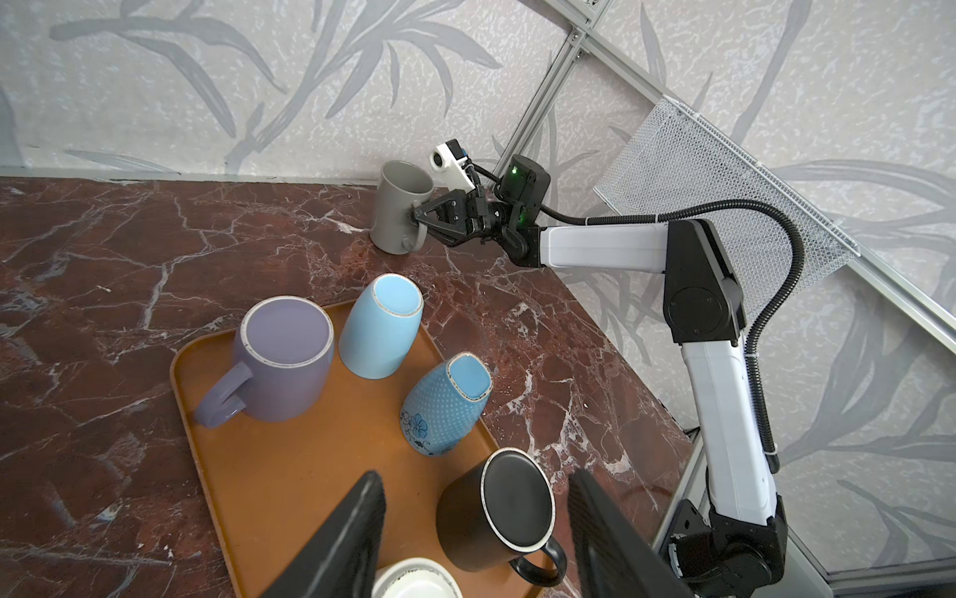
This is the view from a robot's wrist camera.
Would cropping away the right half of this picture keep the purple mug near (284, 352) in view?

yes

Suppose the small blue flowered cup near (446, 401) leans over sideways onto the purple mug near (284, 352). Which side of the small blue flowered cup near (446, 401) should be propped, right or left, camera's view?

left

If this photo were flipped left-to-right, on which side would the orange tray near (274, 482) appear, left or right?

right

